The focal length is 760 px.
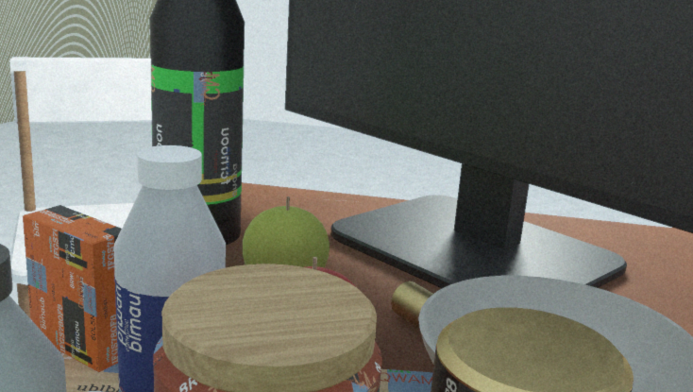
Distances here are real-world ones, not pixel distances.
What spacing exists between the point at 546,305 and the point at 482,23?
0.799 ft

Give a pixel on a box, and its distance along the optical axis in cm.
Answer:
(73, 282), 44.7 cm

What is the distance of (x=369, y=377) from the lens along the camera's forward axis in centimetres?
27.5

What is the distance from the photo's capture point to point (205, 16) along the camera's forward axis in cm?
58.6

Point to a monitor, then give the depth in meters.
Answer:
(524,108), 0.610 meters

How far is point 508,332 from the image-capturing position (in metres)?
0.30

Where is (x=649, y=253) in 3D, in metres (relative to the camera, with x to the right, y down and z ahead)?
(0.276, 0.053, 0.702)

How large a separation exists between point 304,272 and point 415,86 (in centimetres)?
40.2

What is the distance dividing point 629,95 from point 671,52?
41 millimetres

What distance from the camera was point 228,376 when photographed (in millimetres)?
250

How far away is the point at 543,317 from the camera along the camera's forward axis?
319mm

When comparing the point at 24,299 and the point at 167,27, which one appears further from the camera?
the point at 24,299

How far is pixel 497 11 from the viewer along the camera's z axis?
2.008 ft

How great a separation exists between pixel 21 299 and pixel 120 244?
1.42 meters

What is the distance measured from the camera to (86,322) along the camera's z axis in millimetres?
449

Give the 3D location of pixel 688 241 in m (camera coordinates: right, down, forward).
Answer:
(0.328, 0.044, 0.739)

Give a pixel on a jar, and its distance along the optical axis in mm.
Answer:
[267, 352], 252 mm

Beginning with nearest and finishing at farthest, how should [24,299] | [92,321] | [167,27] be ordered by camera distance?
1. [92,321]
2. [167,27]
3. [24,299]

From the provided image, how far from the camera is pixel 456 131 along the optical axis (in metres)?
0.66
